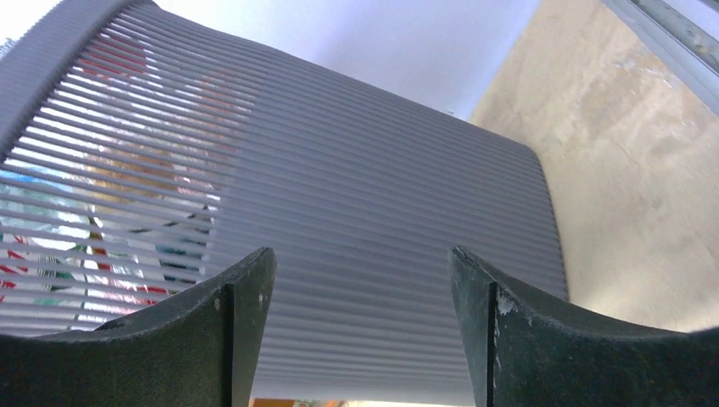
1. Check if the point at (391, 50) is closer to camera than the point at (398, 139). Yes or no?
No
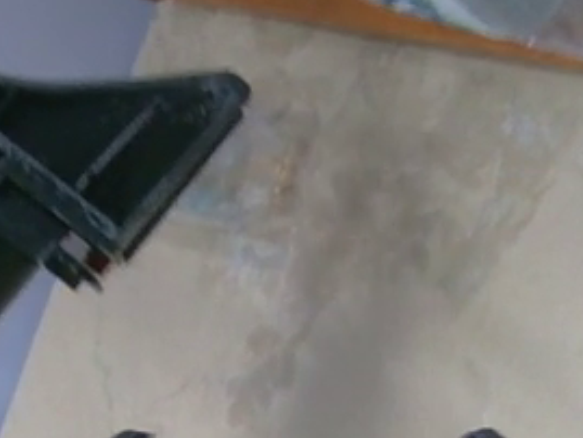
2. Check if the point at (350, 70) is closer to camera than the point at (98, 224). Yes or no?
No
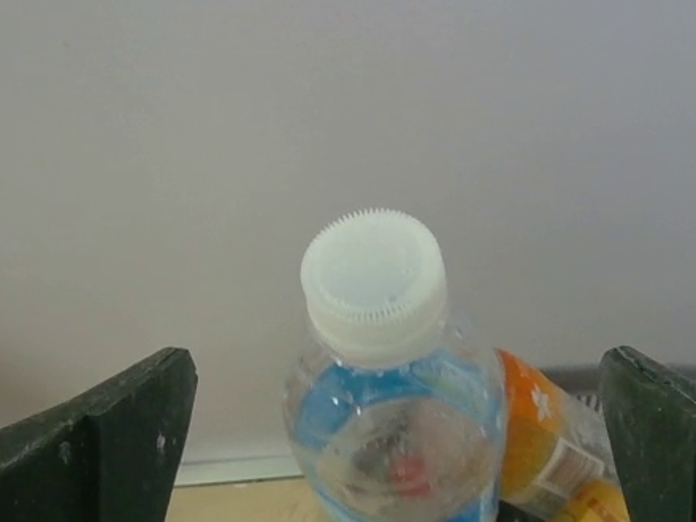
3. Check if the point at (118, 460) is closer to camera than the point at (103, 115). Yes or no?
Yes
